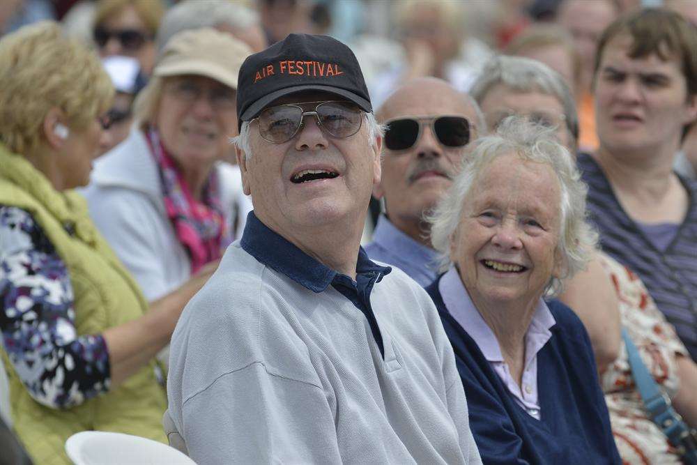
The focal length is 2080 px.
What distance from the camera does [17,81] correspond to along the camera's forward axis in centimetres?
701

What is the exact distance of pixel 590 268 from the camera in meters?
7.08

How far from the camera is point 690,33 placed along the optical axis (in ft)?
29.1

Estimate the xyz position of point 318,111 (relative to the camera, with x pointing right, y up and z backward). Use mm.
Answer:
(-70, 279, -4793)

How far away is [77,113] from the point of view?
23.8 feet

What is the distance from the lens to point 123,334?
6.53 m

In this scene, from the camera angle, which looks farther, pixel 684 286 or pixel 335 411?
pixel 684 286

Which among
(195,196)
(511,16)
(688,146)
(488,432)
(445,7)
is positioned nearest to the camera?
(488,432)

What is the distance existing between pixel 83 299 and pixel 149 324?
27cm

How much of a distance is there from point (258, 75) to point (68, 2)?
12415mm

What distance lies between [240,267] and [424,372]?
650mm

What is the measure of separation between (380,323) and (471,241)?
1205 mm

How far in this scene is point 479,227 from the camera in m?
6.09

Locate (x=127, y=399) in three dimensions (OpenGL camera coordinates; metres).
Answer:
(-0.73, -0.55, -6.86)

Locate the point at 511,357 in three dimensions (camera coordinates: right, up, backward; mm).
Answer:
(478, -367, -6098)

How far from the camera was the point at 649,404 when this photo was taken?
704 centimetres

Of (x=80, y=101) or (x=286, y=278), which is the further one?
(x=80, y=101)

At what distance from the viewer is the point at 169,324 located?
6613 millimetres

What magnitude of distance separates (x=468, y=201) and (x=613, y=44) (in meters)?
3.04

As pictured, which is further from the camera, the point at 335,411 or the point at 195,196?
the point at 195,196

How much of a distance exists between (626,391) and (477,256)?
4.54 feet

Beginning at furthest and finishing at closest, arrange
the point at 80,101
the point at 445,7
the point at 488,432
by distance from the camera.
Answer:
the point at 445,7
the point at 80,101
the point at 488,432

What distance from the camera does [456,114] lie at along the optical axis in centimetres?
726
